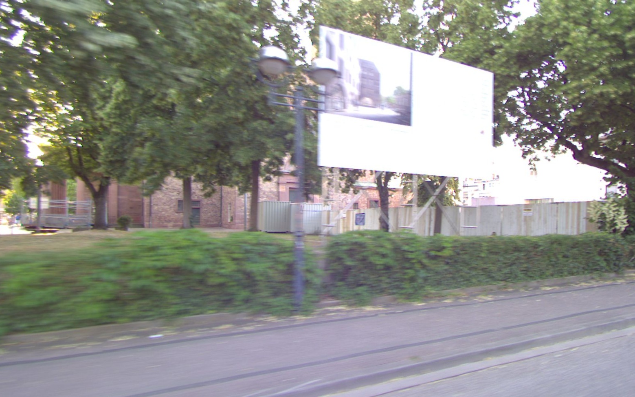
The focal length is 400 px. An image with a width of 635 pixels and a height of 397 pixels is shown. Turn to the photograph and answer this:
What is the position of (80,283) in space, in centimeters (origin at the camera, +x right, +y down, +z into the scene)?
(-294, 102, 517)

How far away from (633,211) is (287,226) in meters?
26.6

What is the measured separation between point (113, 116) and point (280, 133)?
521 inches

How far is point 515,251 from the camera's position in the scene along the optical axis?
27.5 feet

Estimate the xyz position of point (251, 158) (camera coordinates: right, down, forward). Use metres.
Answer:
(-2.55, -1.48, 15.86)

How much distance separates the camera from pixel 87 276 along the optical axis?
16.3 ft

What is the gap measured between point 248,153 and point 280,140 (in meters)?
1.10

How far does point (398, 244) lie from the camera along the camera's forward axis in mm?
7119

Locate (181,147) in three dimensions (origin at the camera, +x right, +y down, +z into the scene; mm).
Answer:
(-4235, -1513, 12946)

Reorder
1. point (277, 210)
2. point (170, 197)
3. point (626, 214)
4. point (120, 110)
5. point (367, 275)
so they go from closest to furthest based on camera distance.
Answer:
point (367, 275), point (626, 214), point (120, 110), point (277, 210), point (170, 197)

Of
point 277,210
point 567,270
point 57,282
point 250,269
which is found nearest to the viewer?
point 57,282

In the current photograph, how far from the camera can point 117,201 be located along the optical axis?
171 ft

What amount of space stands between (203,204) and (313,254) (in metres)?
47.3

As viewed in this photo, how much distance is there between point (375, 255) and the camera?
684 cm

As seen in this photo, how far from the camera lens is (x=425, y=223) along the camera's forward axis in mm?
21982

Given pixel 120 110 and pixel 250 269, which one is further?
pixel 120 110

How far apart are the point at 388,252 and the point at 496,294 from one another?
91.0 inches

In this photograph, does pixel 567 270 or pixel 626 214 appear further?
pixel 626 214

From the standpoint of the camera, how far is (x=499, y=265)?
27.0ft

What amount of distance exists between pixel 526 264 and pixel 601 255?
118 inches

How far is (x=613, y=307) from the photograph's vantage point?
6.21 metres

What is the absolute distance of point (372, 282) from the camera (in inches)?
269
